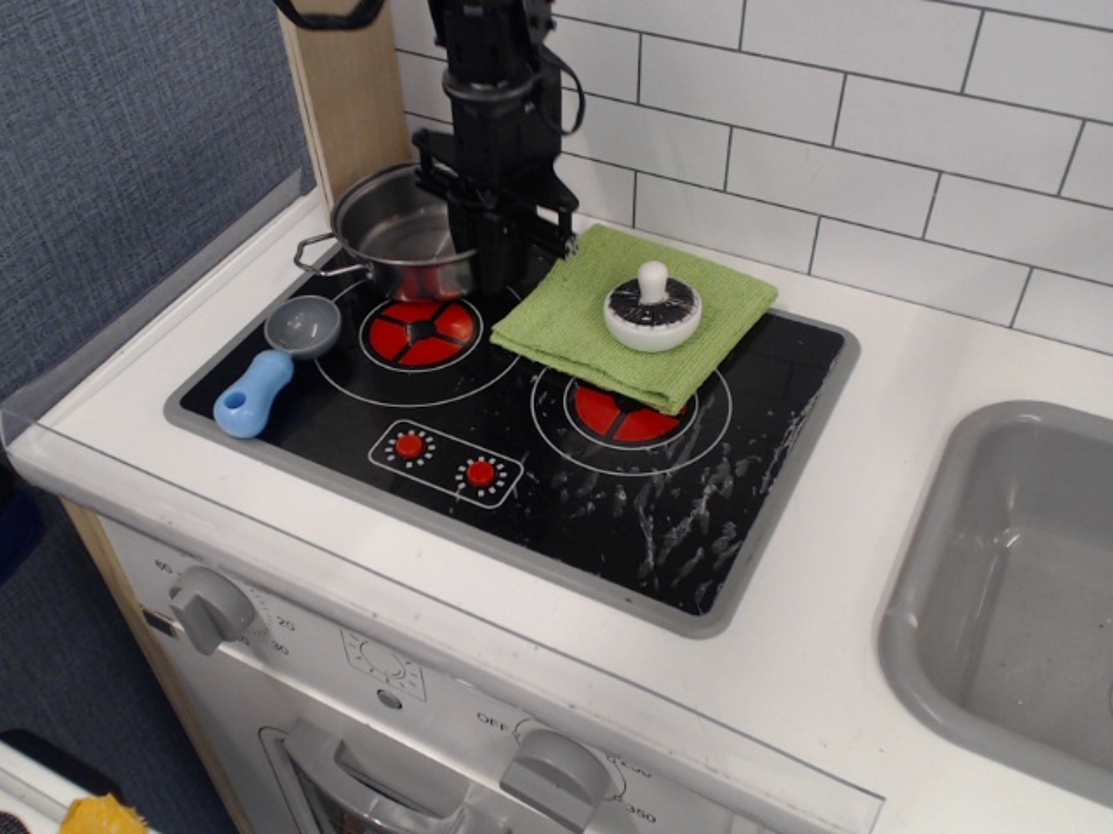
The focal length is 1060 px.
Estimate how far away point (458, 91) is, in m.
0.455
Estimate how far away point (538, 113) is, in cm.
48.4
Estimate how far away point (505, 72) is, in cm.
45.2
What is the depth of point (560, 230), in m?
0.484
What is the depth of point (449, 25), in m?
0.444
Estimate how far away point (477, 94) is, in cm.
45.2
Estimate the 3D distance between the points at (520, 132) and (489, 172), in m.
0.023
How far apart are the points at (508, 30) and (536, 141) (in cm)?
6.1
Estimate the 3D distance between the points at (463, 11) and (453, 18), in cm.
0.6
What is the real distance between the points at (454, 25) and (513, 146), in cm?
6.1
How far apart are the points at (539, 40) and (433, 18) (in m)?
0.047
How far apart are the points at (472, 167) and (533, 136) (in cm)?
3.2
